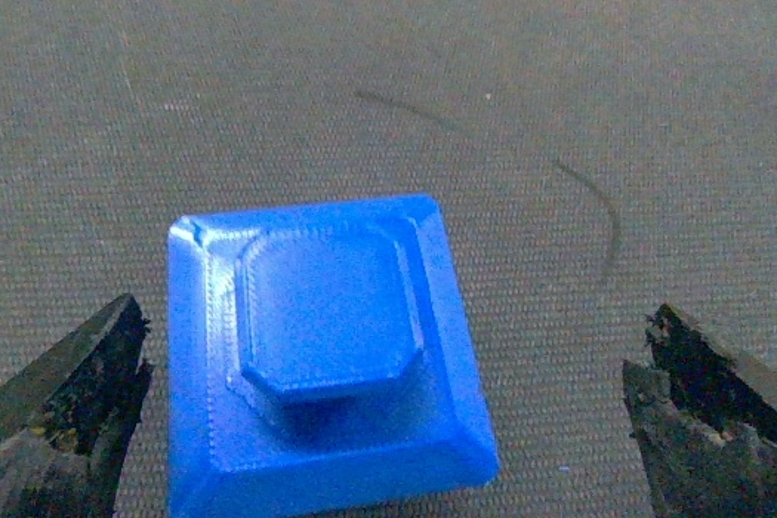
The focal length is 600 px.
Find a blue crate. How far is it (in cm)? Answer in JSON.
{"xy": [326, 391], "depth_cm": 7.2}
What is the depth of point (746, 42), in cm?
23.8
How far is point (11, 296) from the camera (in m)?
0.157
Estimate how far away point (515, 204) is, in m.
0.185
